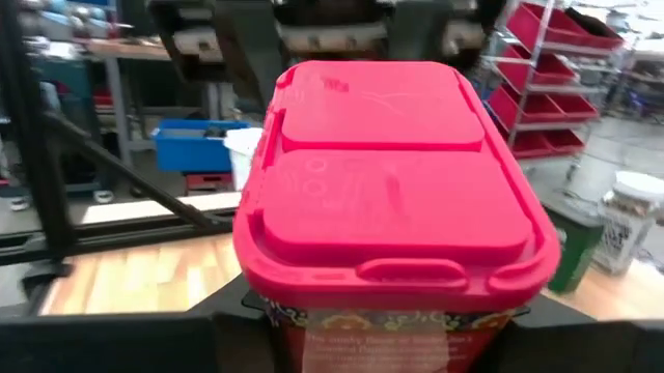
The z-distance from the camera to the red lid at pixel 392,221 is 0.05 m.
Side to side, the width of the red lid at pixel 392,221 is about 0.05 m.
